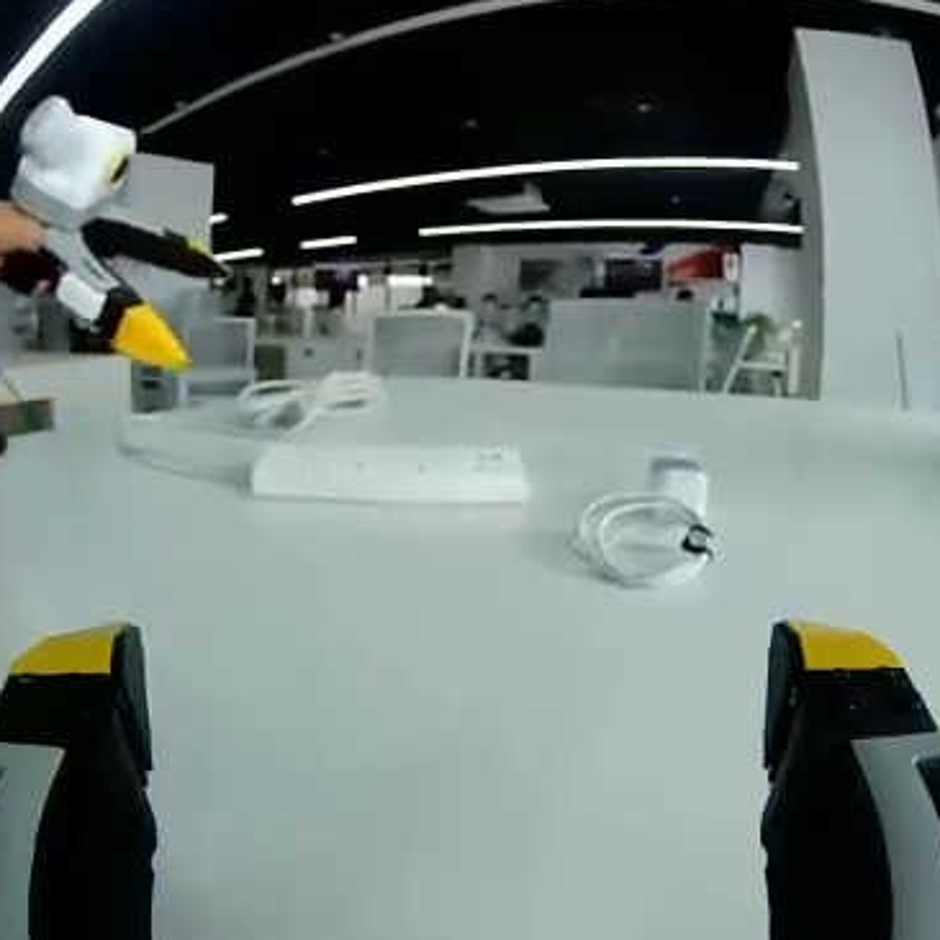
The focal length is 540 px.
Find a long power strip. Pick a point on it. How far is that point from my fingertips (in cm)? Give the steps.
Where the fingertips would meet: pixel (503, 620), depth ≈ 12.8 cm
Long power strip: pixel (291, 471), depth ≈ 39.3 cm
Forward = object depth - fingertip depth = 39.3 - 12.8 = 26.5 cm
Right of the fingertips ≈ -13.7 cm
Down from the fingertips ≈ -0.1 cm
Straight-line distance = √(forward² + right² + down²) = √(26.5² + (-13.7)² + (-0.1)²) = 29.8 cm
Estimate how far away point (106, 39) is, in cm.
240.6
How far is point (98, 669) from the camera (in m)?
0.07
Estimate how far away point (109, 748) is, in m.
0.06
